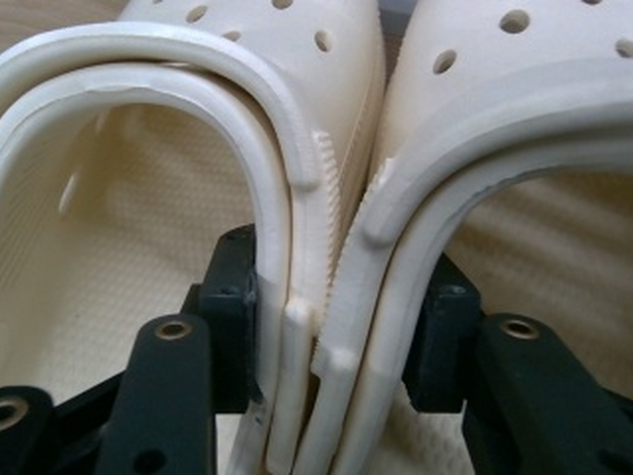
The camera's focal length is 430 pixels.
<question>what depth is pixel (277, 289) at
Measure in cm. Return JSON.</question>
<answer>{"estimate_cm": 8.1}</answer>
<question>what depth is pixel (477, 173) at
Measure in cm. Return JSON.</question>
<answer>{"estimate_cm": 6.5}</answer>
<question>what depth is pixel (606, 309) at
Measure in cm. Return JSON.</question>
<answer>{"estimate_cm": 13.5}</answer>
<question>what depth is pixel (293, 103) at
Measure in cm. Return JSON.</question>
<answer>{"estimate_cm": 7.7}</answer>
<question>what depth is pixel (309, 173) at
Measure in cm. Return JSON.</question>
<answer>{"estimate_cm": 7.7}</answer>
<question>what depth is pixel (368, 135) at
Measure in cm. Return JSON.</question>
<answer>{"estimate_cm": 11.4}</answer>
